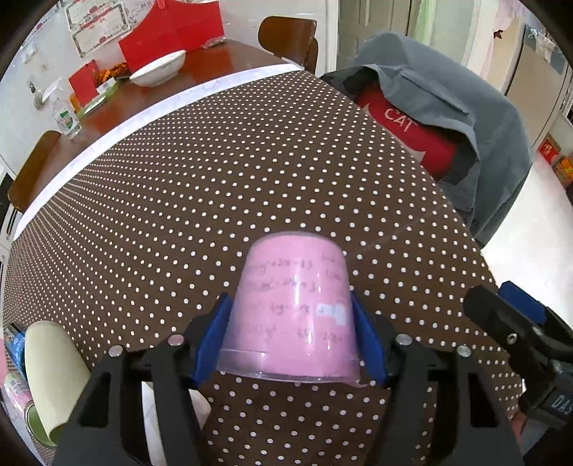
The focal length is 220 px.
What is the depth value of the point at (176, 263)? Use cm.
~16 cm
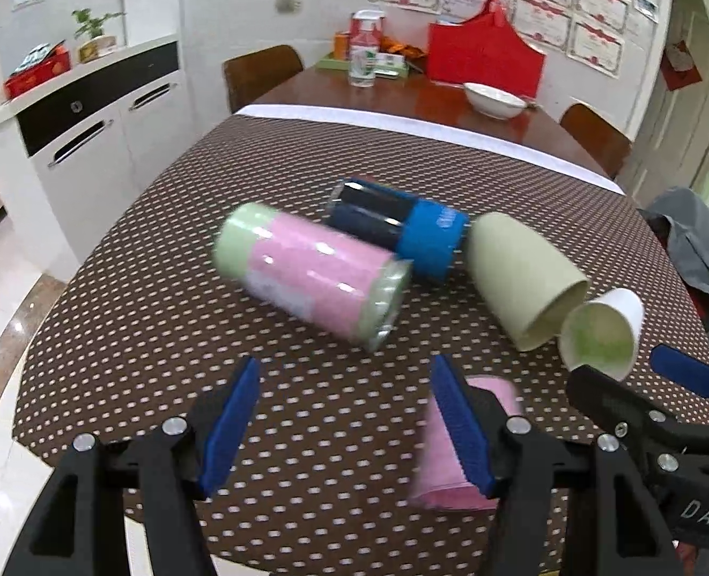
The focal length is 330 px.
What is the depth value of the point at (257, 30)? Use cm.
~101 cm
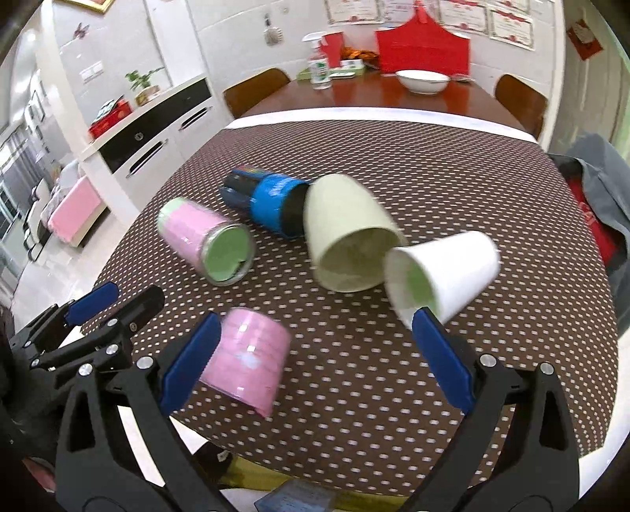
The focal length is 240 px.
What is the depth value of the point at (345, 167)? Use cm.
~36 cm
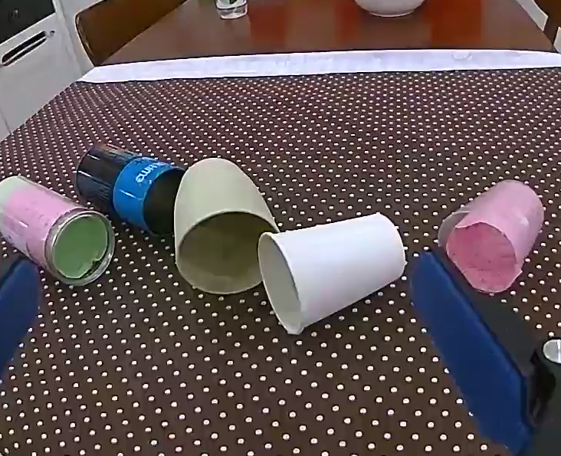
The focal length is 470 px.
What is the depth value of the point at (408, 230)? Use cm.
~40 cm
